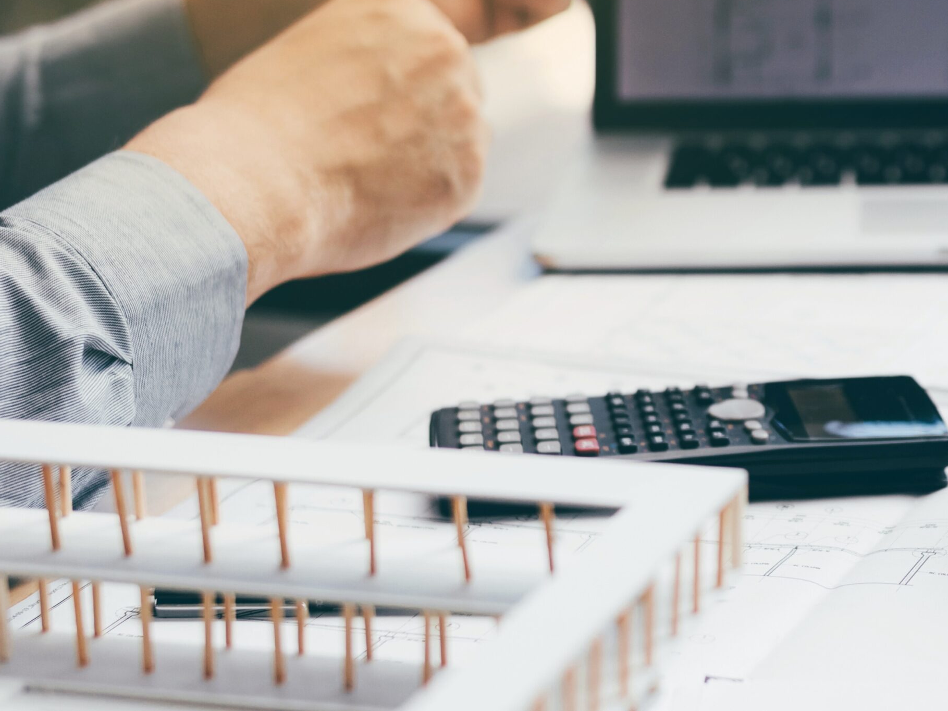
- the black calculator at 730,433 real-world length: 6.2 inches.
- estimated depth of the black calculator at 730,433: 22.5 inches.
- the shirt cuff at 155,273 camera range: 22.0 inches.
